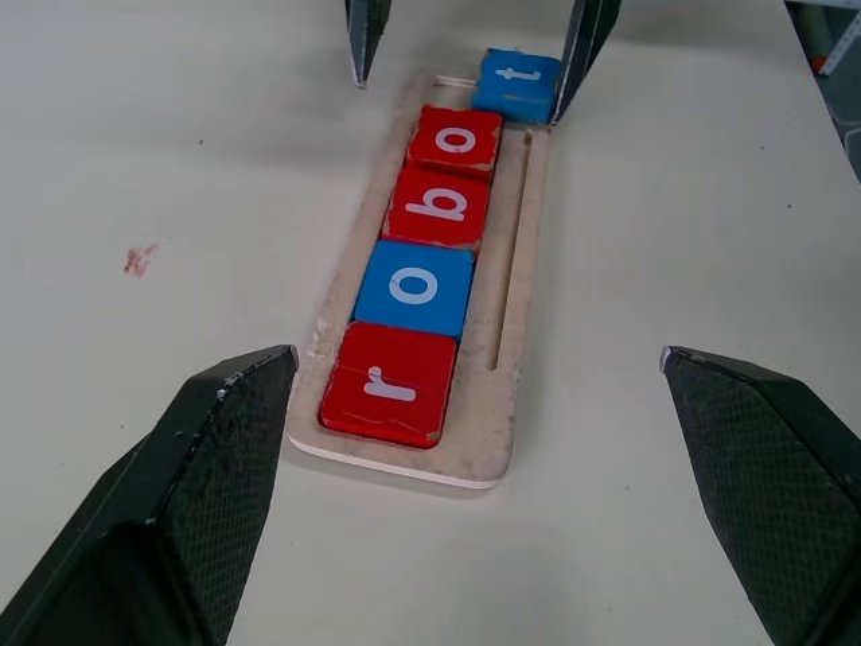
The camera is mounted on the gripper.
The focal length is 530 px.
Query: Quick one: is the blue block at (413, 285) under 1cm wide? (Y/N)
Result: N
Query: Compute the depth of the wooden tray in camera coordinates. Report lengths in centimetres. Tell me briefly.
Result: It's 13.9cm away.
